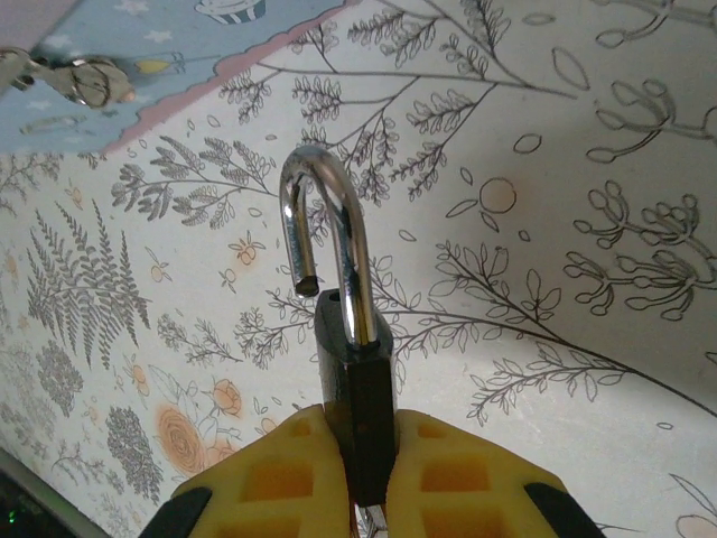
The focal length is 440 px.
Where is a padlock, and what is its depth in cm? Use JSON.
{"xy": [354, 341], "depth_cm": 7.4}
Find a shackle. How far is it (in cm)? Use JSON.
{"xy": [303, 157], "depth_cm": 7.9}
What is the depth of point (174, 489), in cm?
6.3
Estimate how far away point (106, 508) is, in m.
0.304
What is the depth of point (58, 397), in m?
0.308
